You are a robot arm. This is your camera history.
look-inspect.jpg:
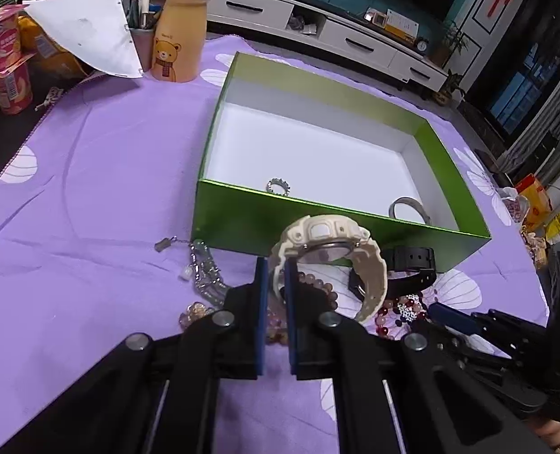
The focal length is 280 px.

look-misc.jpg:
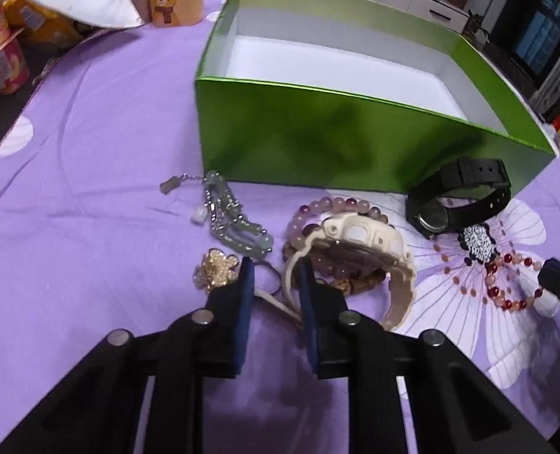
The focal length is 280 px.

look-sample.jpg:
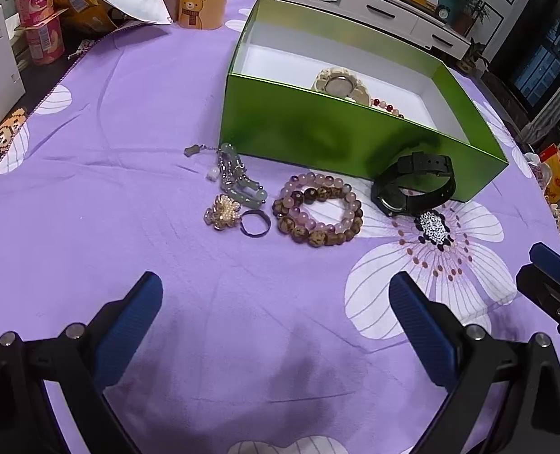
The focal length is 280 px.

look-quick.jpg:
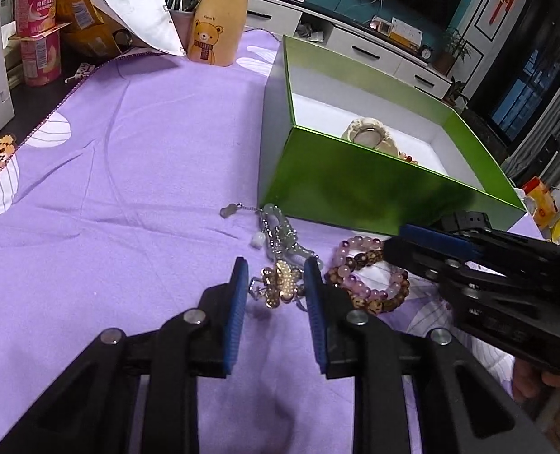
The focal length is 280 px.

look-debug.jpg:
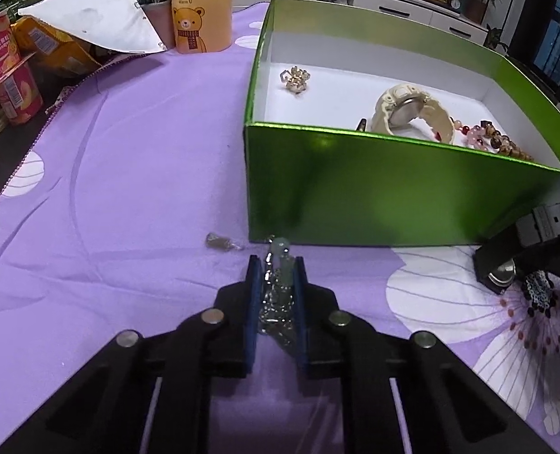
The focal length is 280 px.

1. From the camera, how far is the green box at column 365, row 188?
Roughly 102 mm.
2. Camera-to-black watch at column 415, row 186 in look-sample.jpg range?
Roughly 245 mm.
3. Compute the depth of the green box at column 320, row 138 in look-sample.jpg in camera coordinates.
Roughly 199 mm.
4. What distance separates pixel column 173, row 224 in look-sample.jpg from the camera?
Roughly 177 mm.
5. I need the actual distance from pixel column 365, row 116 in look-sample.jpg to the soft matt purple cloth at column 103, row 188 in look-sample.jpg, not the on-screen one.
Roughly 196 mm.
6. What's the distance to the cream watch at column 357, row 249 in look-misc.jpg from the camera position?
Roughly 121 mm.
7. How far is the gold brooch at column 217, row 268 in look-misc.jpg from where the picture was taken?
Roughly 130 mm.
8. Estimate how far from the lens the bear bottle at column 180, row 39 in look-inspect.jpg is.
Roughly 266 mm.
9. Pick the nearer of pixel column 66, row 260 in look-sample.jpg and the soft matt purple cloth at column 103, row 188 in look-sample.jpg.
Pixel column 66, row 260 in look-sample.jpg.
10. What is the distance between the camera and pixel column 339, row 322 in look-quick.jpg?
Roughly 82 mm.
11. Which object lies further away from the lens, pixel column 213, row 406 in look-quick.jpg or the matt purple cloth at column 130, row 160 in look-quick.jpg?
The matt purple cloth at column 130, row 160 in look-quick.jpg.
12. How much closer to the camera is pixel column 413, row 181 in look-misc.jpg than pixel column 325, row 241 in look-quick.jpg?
29 mm.
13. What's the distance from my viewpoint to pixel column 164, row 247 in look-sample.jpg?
Roughly 168 mm.
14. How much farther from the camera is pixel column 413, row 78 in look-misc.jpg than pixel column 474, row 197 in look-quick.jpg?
83 mm.
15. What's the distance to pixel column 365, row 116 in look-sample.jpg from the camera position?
Roughly 176 mm.
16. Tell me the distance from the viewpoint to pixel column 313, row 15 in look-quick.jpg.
Roughly 1417 mm.
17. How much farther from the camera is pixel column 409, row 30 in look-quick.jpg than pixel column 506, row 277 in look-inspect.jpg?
1354 mm.
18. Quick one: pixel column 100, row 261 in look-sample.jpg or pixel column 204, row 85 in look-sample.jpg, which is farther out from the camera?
Pixel column 204, row 85 in look-sample.jpg.
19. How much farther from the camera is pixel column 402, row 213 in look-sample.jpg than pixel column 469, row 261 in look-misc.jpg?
62 mm.
